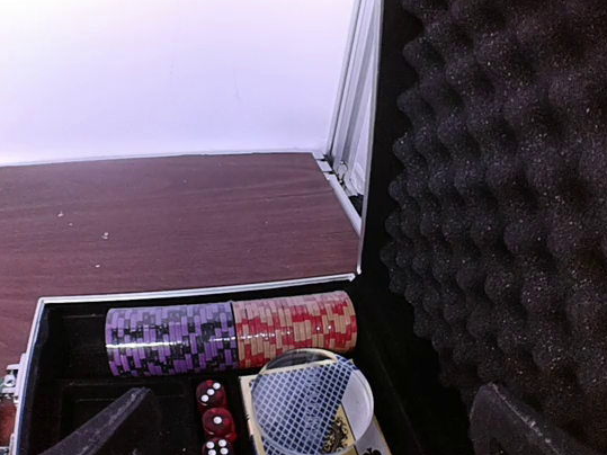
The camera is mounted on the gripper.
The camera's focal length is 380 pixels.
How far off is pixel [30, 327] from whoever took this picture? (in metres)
0.210m.
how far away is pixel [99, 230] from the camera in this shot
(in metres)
0.296m.
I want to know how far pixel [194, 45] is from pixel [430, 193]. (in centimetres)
30.4cm.
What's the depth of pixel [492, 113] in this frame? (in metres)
0.105m.
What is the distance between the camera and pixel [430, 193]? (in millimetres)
156mm.
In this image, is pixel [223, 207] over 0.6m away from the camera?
No.
